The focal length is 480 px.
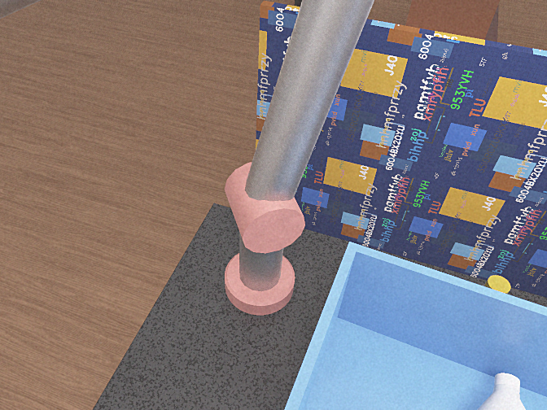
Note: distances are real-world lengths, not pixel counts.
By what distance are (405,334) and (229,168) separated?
163.0 cm

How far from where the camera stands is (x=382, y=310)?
2.303 ft

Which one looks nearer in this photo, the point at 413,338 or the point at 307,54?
the point at 307,54

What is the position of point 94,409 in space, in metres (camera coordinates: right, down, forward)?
(-0.242, 0.277, 0.643)

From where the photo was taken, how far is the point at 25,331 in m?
1.636

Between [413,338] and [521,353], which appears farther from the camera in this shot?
[413,338]

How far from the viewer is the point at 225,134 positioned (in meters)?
2.432

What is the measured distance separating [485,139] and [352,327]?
0.472 m

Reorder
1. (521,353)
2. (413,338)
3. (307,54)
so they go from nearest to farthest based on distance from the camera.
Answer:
(307,54)
(521,353)
(413,338)

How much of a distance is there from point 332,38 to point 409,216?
0.760 m

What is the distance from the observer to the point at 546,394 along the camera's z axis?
68.8 centimetres

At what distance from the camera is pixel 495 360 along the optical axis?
68.2 centimetres

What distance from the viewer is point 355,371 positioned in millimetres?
700

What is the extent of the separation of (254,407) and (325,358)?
12.6cm

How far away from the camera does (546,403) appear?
686mm

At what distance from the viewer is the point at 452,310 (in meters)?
0.644

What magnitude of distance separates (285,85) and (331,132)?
0.556 meters

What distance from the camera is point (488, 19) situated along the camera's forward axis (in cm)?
248.2

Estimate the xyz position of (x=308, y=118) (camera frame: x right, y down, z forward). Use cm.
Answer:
(3.8, -9.4, 52.6)

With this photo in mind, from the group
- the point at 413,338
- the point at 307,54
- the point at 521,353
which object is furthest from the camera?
the point at 413,338

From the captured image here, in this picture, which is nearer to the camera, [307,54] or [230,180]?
[307,54]

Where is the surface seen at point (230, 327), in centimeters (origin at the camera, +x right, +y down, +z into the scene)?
(-6.6, 18.8, 74.0)

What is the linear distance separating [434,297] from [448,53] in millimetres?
454
